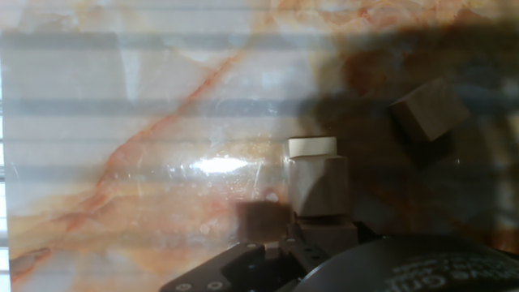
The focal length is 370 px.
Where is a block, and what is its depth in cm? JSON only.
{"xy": [430, 110], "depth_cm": 22.3}
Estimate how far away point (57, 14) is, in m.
0.250
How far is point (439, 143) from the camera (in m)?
0.253
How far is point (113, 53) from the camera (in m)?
0.250
